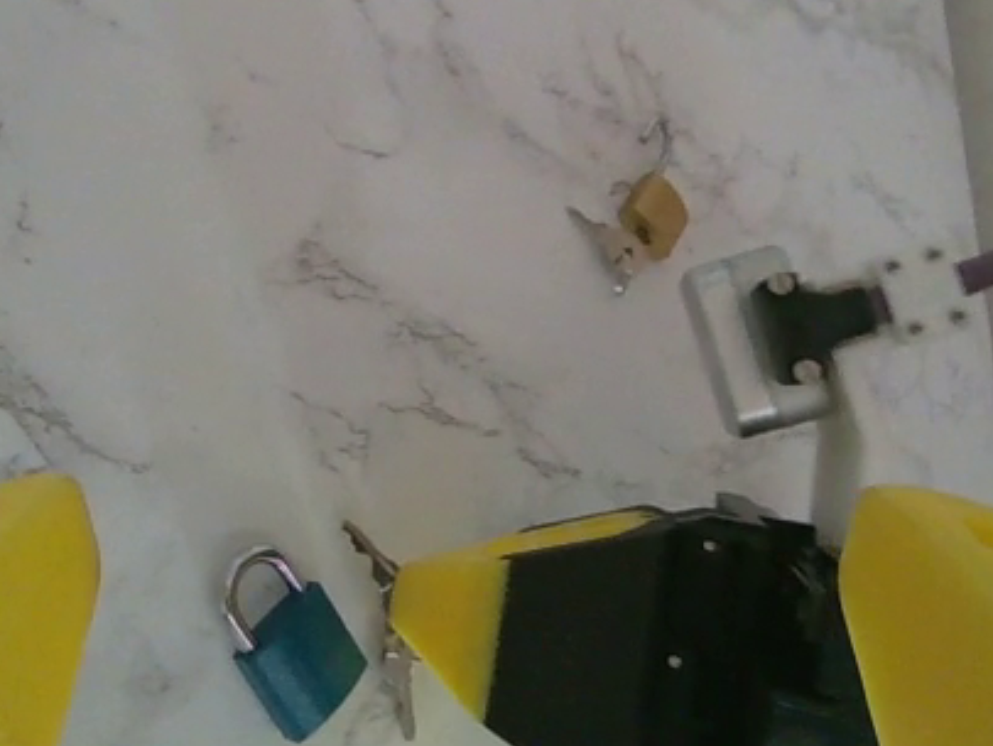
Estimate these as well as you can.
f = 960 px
1. how long is the small blue padlock
In centimetres, please. Number only.
4
2. Hey, how wide's the small blue padlock (centimetres)? Number only.
2
3. How far from the camera would you say the small blue padlock is (centimetres)? Number only.
21
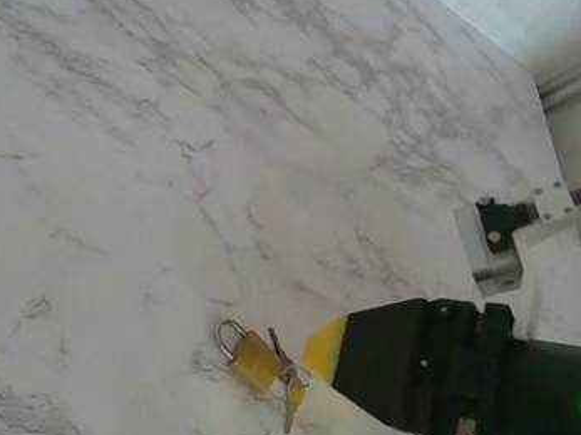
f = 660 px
4. how long is the brass lock
In centimetres, please. Number only.
4
5. How far from the camera would you say the brass lock is (centimetres)? Number only.
34
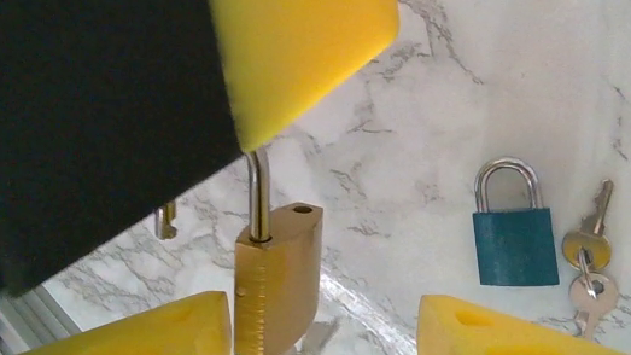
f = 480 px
6. how long is the teal padlock at column 515, row 238
In centimetres, please. Number only.
4
7. How far from the camera would you say the brass padlock at column 279, row 245 is (centimetres)? Number only.
9
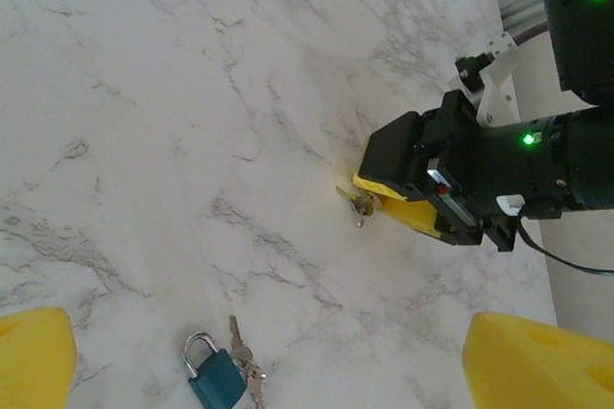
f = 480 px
8. how long is the padlock
In centimetres, please. Number only.
4
9. How far from the camera would you say the padlock is (centimetres)? Number only.
24
